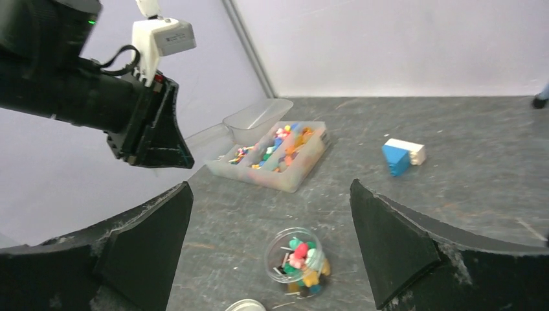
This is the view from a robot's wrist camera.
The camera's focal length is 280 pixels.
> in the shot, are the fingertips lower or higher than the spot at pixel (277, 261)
higher
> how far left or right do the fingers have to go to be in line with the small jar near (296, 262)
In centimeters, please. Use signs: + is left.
-3
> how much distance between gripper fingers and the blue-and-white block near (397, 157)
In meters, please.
0.39
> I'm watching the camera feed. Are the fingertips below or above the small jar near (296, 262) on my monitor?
above
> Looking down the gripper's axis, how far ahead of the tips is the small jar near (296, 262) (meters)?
0.05
